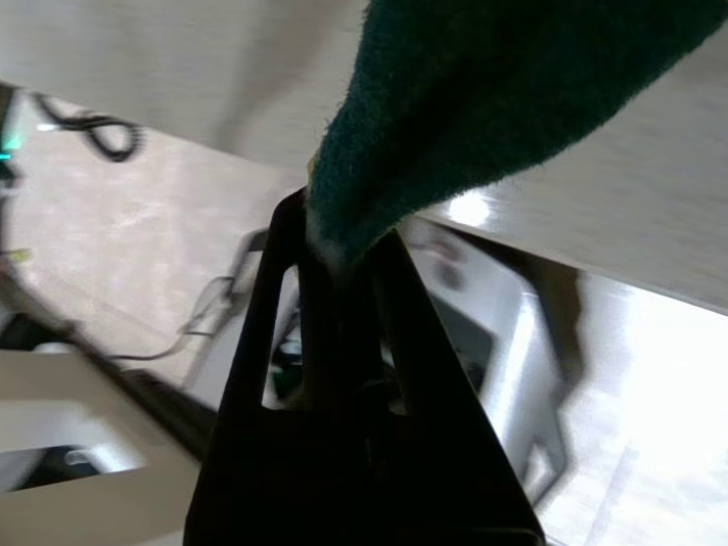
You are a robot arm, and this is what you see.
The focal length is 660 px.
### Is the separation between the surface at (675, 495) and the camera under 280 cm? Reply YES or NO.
YES.

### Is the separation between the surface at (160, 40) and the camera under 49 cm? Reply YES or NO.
YES.

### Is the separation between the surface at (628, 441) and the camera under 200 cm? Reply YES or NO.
YES.

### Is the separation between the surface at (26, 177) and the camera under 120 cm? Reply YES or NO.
NO.

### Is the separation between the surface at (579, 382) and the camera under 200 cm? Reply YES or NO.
YES.

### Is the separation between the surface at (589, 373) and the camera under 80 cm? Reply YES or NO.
NO.

